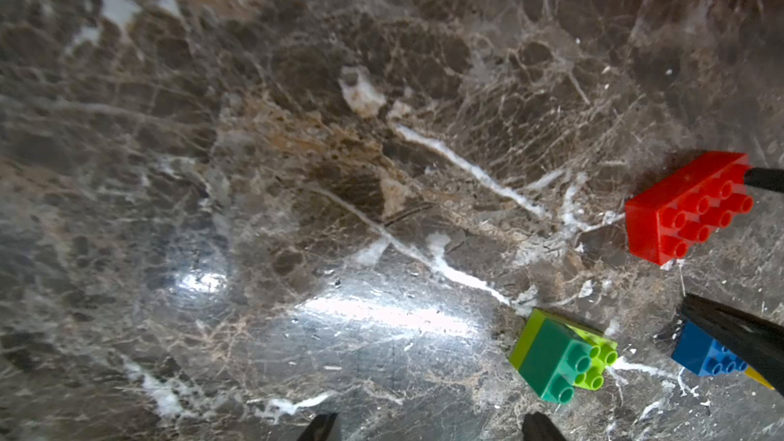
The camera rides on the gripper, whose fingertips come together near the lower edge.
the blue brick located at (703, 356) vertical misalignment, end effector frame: down: 72 mm
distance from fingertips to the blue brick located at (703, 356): 220 mm
